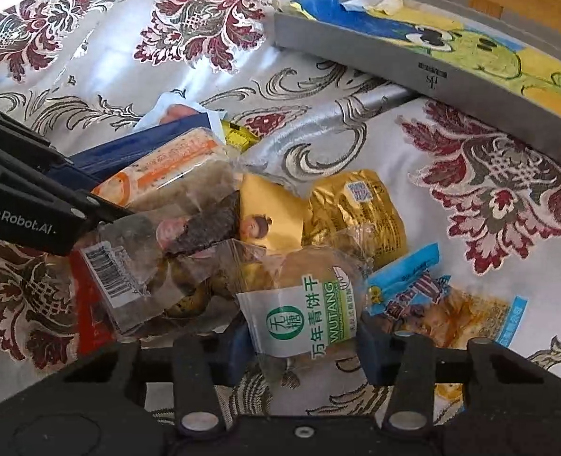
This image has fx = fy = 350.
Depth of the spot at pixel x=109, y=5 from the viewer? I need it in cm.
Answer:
36.3
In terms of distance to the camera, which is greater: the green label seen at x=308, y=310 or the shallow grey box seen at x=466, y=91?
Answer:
shallow grey box
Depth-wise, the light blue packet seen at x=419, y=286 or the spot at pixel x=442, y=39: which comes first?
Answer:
light blue packet seen at x=419, y=286
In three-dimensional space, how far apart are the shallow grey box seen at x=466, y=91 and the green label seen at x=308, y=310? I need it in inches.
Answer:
8.2
